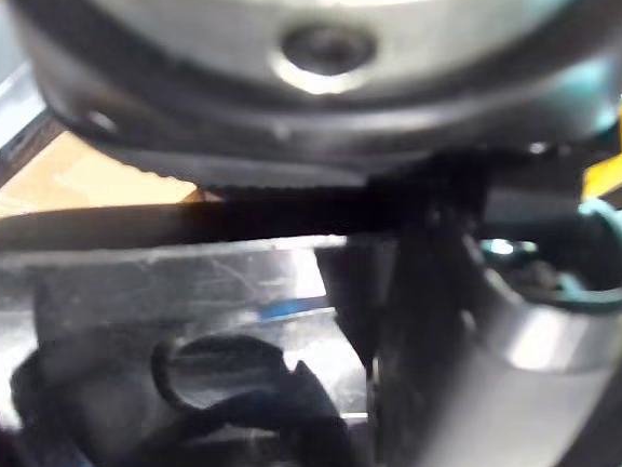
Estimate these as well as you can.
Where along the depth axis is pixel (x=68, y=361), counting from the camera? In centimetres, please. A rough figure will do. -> 9 centimetres
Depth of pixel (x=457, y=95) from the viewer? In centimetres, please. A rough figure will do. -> 5 centimetres
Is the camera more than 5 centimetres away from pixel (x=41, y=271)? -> yep
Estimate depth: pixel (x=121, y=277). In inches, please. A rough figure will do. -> 3 inches
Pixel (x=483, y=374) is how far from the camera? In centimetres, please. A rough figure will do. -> 5 centimetres
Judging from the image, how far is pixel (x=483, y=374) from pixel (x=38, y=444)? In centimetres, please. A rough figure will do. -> 13 centimetres
